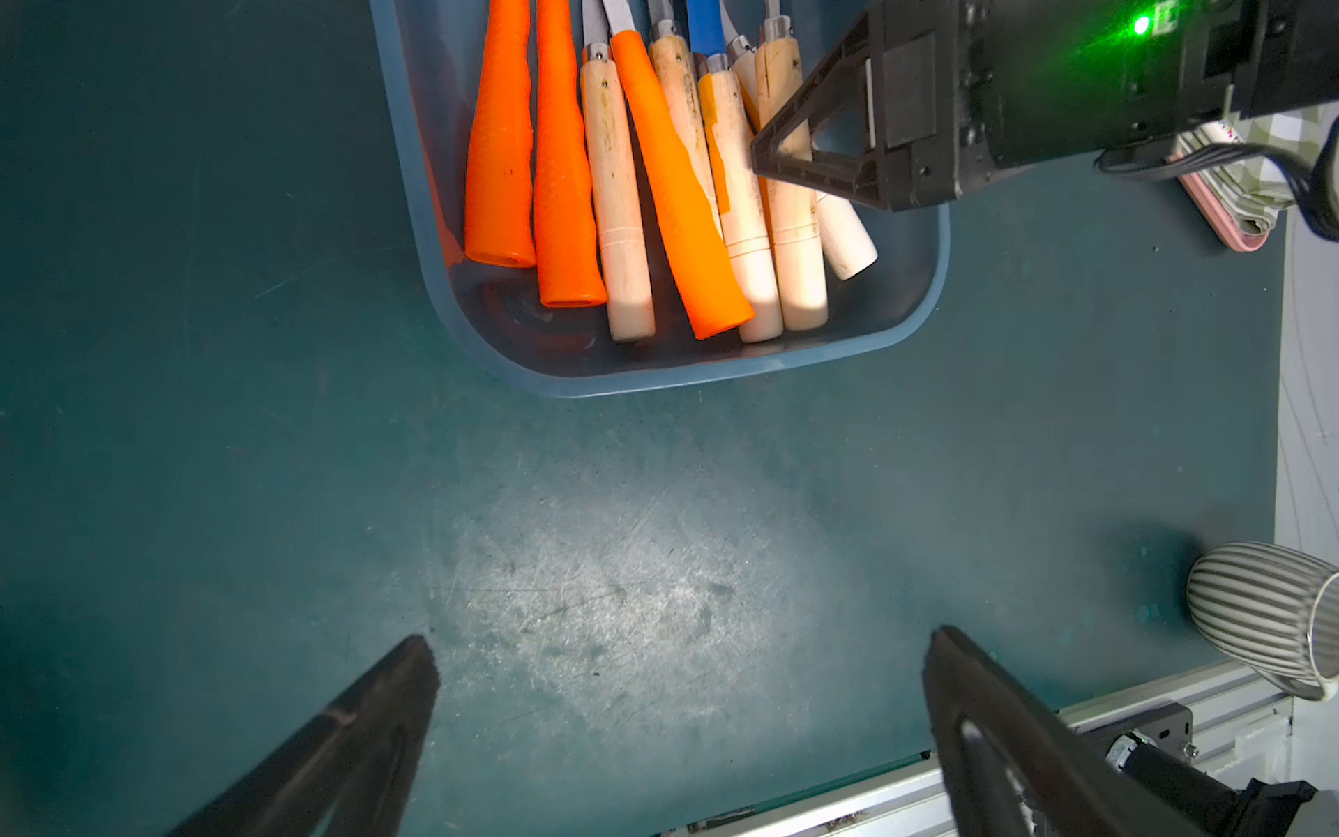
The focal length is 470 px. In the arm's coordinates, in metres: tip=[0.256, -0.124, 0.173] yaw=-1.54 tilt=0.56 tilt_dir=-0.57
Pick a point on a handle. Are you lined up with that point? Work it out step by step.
Handle: pixel (499, 242)
Going straight down, the gripper lands at: (561, 506)
Error right in the picture ≈ -0.030 m
Error up in the picture ≈ 0.121 m
Picture right, in the arm's axes = (cos(yaw), sin(yaw)) = (cos(-1.54), sin(-1.54)) = (0.031, -1.000)
Picture up, in the arm's axes = (-sin(yaw), cos(yaw)) = (1.000, 0.031)
Move = error right * picture right + error up * picture up = -0.030 * (0.031, -1.000) + 0.121 * (1.000, 0.031) = (0.120, 0.034) m
New position = tip + move = (0.256, -0.124) + (0.120, 0.034) = (0.376, -0.090) m
Distance to move = sqrt(0.120^2 + 0.034^2) = 0.125 m
Lined up (within 0.02 m)? 0.125 >= 0.02, so no
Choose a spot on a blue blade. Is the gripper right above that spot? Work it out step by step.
Blue blade: pixel (704, 47)
Going straight down, the gripper lands at: (561, 506)
Error right in the picture ≈ 0.070 m
Error up in the picture ≈ 0.223 m
Picture right, in the arm's axes = (cos(yaw), sin(yaw)) = (cos(-1.54), sin(-1.54)) = (0.031, -1.000)
Picture up, in the arm's axes = (-sin(yaw), cos(yaw)) = (1.000, 0.031)
Move = error right * picture right + error up * picture up = 0.070 * (0.031, -1.000) + 0.223 * (1.000, 0.031) = (0.225, -0.063) m
New position = tip + move = (0.256, -0.124) + (0.225, -0.063) = (0.481, -0.187) m
Distance to move = sqrt(0.225^2 + (-0.063)^2) = 0.234 m
Lined up (within 0.02 m)? 0.234 >= 0.02, so no
